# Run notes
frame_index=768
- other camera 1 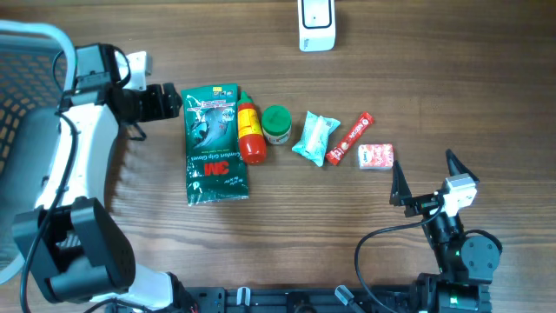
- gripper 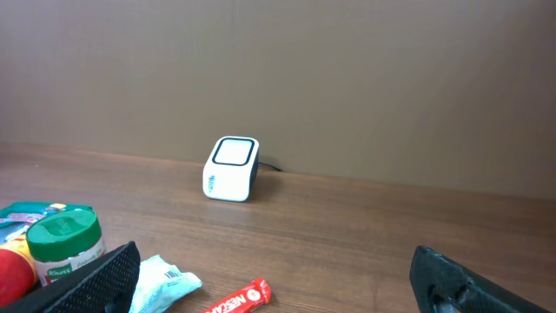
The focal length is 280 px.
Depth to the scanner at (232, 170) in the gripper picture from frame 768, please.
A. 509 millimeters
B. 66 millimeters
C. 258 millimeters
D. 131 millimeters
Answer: A
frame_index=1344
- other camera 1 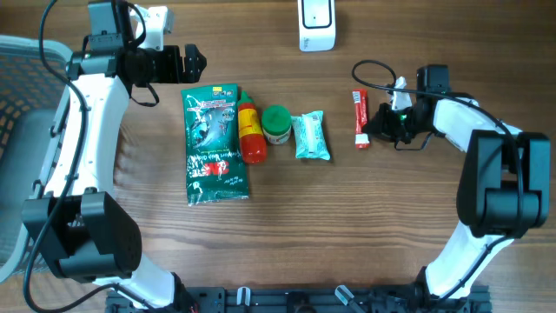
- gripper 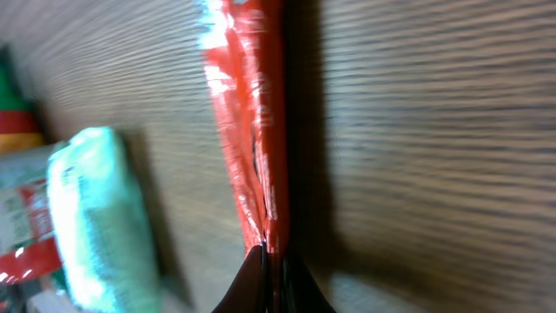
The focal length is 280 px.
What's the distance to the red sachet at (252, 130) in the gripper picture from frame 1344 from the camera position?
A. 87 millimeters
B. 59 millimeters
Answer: A
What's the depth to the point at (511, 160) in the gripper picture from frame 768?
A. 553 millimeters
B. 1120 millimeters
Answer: A
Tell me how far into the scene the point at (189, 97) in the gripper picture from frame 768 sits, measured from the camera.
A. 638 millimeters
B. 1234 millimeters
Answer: A
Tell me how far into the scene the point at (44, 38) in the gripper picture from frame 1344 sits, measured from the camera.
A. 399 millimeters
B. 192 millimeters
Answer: B
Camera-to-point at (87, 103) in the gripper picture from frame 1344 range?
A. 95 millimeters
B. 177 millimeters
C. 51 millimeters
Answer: B
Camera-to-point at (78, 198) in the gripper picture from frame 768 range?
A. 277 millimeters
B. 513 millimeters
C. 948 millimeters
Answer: B
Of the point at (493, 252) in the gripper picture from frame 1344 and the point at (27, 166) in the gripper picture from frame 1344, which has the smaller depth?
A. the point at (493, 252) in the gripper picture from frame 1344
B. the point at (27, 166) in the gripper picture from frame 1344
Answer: A
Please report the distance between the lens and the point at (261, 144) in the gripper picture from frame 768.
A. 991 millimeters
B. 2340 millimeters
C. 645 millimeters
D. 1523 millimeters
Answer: C
